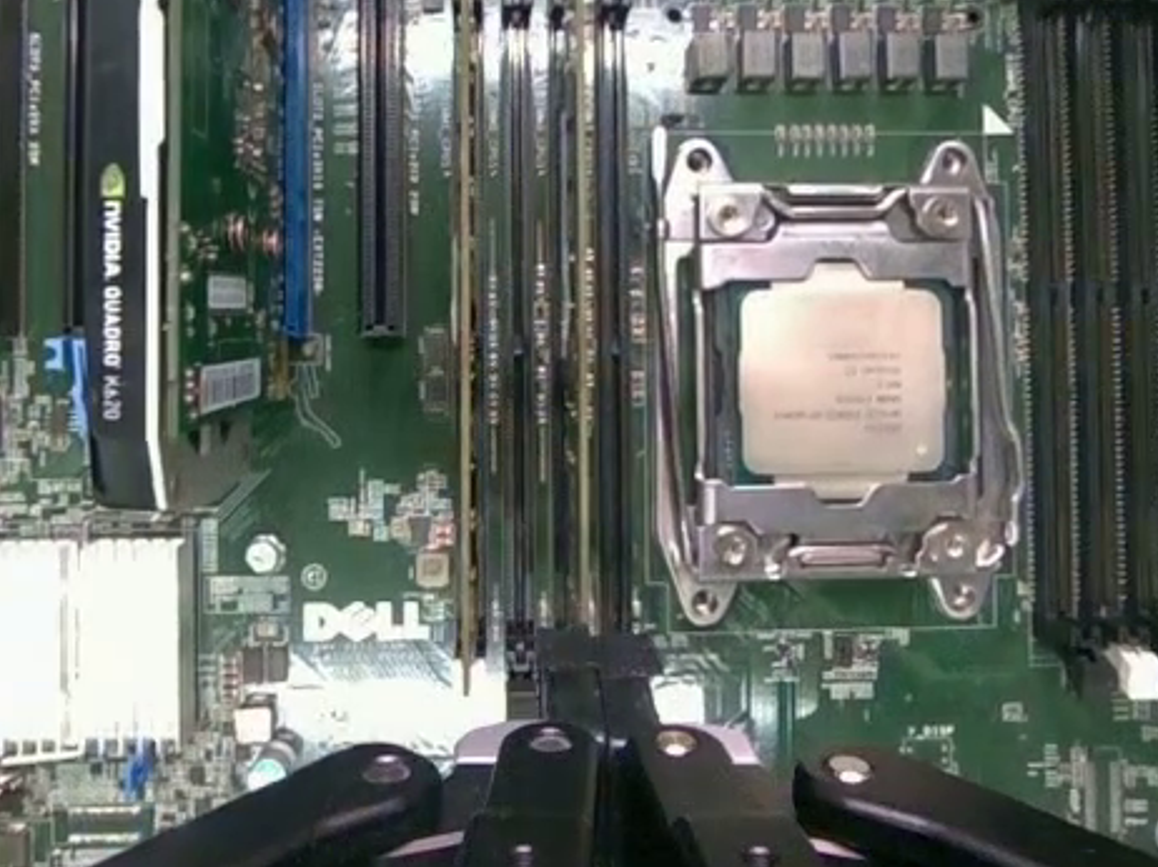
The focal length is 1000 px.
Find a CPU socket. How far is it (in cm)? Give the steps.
Location: (835, 367)
Opposite edges: (655, 379), (1009, 369)
Size in pixels = √((1009 - 655)² + (379 - 369)²) = 354 px
Physical size ≈ 7.5 cm
Distance from the camera = focal length · physical size / size in pixels = 1000 · 7.5 / 354 = 21.2 cm
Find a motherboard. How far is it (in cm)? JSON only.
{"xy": [362, 532], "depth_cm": 21.0}
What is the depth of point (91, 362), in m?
0.142
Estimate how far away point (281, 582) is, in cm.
20.9
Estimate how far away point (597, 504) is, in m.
0.210
